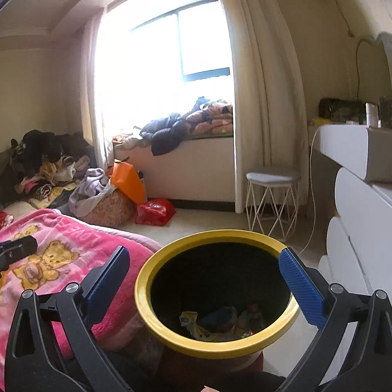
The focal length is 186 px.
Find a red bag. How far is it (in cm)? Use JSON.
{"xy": [154, 211], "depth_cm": 155.9}
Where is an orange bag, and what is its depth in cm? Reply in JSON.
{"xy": [127, 181], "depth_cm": 155.0}
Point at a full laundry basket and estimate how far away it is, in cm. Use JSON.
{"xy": [106, 208], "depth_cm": 143.6}
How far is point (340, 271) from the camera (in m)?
0.450
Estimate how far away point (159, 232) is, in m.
1.433
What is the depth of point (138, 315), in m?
0.289
